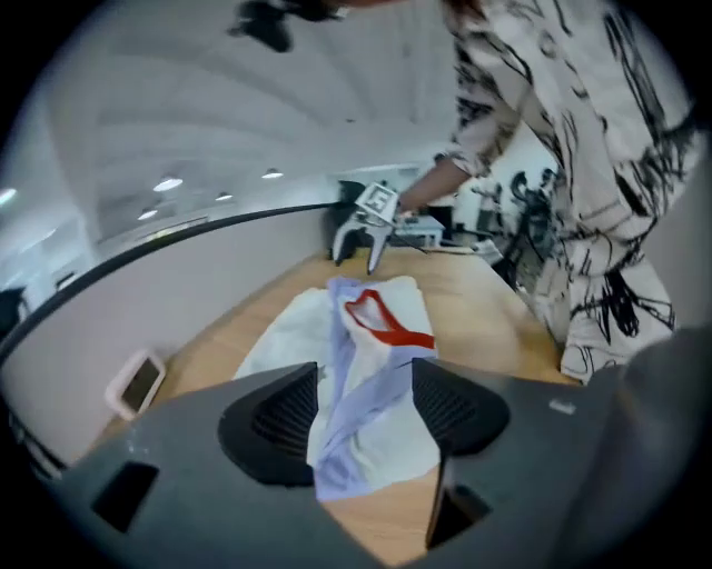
Depth of the surface at (313,200) from the viewer, in centimeters? Tell me briefly.
Answer:
Around 561 centimetres.
I want to know how far the surface at (507,289) is from the camera. Report lengths in centimeters. Tell me briefly.
Answer:
About 38 centimetres from the camera.
What's the distance from my viewpoint to the surface at (218,241), in centimeters? Tell me briefly.
Answer:
It's about 38 centimetres away.
Tell me how far into the scene the surface at (498,307) sits, measured from the camera. Report lengths in centimeters. Tell me briefly.
Answer:
Maybe 32 centimetres.
What depth would a depth sensor at the camera report for the surface at (328,163), in centimeters? Tell me briefly.
Answer:
Estimated at 480 centimetres.
how far away is the surface at (313,187) from the surface at (328,163)
Report lengths in centimeters. Tell me briefly.
Answer:
The distance is about 97 centimetres.
What's the z-distance of the surface at (247,157) from the camera, in centimeters? Tell me briefly.
Answer:
400 centimetres.
